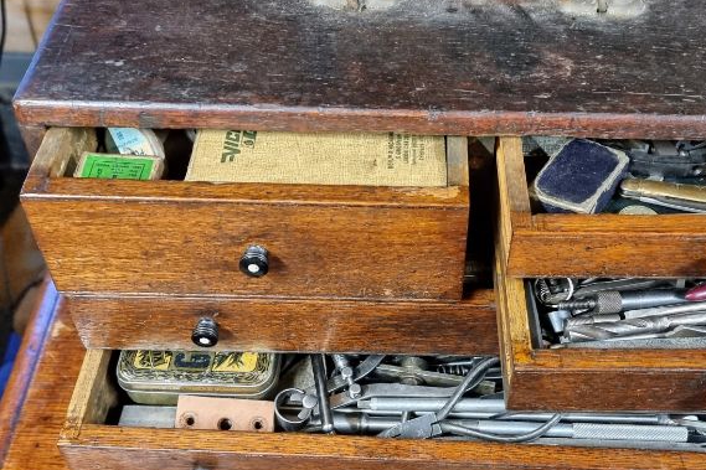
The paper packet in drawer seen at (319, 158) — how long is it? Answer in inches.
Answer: 4 in.
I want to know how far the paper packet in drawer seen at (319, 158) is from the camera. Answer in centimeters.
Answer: 65 cm.
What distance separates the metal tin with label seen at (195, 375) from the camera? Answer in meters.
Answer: 0.72 m.
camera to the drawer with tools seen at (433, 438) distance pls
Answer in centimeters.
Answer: 72 cm.
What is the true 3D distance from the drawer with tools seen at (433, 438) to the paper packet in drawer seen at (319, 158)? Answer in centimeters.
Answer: 16 cm.
